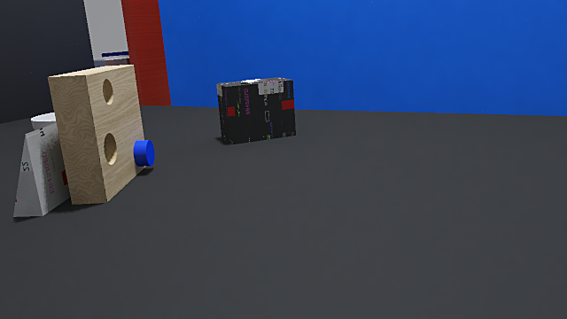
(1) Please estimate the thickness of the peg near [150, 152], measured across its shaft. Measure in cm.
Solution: 3
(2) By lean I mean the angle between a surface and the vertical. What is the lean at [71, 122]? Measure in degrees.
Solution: 0
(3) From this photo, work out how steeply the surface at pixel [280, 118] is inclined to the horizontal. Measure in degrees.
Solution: 90
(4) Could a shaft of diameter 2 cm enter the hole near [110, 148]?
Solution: yes
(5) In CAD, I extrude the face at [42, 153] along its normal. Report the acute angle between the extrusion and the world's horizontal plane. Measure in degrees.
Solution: 0
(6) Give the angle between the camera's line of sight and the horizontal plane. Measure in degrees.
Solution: 15
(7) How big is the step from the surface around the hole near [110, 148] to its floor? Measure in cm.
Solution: 1
